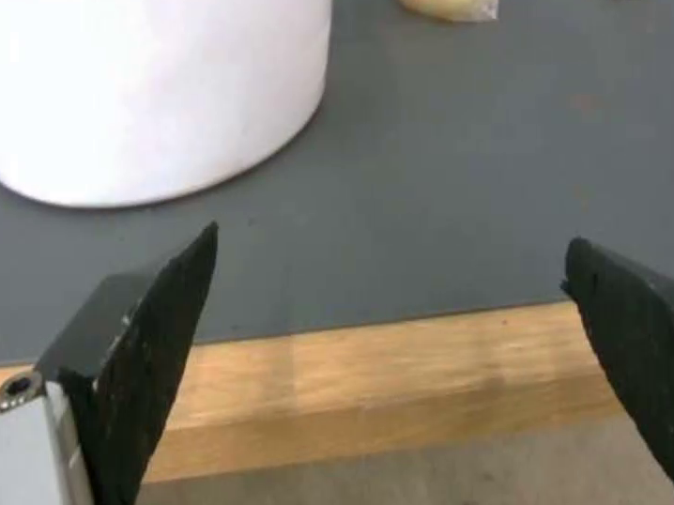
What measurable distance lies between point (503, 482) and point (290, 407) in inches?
38.76

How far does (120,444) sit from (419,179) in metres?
0.16

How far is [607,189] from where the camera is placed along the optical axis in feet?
0.68

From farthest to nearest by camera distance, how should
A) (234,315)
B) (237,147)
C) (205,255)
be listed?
(237,147), (234,315), (205,255)

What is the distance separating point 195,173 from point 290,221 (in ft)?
0.15

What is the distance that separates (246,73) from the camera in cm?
19.8

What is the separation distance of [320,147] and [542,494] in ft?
3.15

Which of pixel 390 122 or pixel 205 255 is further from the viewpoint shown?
pixel 390 122

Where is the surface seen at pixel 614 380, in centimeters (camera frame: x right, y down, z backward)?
(6.8, 2.3, -10.8)

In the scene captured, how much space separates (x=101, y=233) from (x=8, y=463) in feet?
0.47

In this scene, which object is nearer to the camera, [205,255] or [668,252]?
[205,255]

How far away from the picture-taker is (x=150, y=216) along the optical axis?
0.671 feet

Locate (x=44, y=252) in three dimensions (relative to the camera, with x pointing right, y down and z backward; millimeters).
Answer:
(-119, 0, -190)

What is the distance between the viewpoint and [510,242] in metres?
0.19

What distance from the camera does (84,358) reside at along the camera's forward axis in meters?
0.08

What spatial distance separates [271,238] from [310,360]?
52 millimetres

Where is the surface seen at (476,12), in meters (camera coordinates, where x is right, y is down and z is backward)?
(0.105, -0.136, -0.341)

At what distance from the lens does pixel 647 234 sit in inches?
7.35

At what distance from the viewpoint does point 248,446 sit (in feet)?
0.49

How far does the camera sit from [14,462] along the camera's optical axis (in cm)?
6.7

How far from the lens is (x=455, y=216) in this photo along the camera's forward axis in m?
0.20

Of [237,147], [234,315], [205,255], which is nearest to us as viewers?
[205,255]
